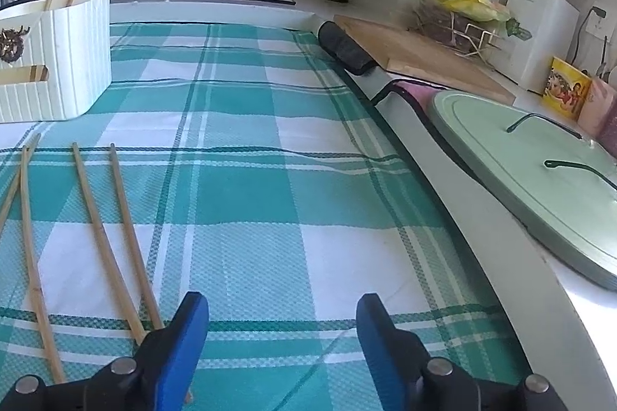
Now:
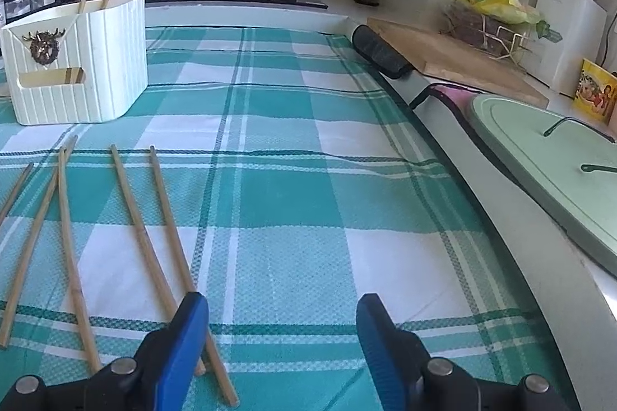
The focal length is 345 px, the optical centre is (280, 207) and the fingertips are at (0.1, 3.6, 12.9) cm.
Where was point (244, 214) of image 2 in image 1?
[200, 211]
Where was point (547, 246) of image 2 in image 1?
[508, 242]
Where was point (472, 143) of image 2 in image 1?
[432, 139]
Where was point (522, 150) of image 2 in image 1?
[484, 146]
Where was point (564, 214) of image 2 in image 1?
[526, 211]
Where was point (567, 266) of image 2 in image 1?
[529, 262]
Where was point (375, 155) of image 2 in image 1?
[335, 152]
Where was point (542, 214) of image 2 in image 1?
[503, 211]
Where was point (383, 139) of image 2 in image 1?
[343, 135]
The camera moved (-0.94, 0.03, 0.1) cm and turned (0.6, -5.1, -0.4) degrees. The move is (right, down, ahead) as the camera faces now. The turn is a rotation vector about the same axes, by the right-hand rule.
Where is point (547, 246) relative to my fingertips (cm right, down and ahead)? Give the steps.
Match in image 1: (508, 242)
Lens distortion: too large to triangulate
Depth ~ 17.4 cm
Right of the camera ~ 17.4 cm
Down from the camera ~ 2.5 cm
Offset = (right, down, depth) - fingertips = (17.4, 2.5, 17.4) - (0.1, 3.6, 12.9) = (17.3, -1.1, 4.5) cm
Is that point where the fingertips would close? no
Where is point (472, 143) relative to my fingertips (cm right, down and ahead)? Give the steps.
Match in image 1: (432, 139)
Lens distortion: too large to triangulate
Depth ~ 26.4 cm
Right of the camera ~ 16.7 cm
Down from the camera ~ -5.6 cm
Offset = (right, down, depth) - fingertips = (16.7, -5.6, 26.4) - (0.1, 3.6, 12.9) = (16.6, -9.2, 13.5) cm
Is that point where the fingertips would close? no
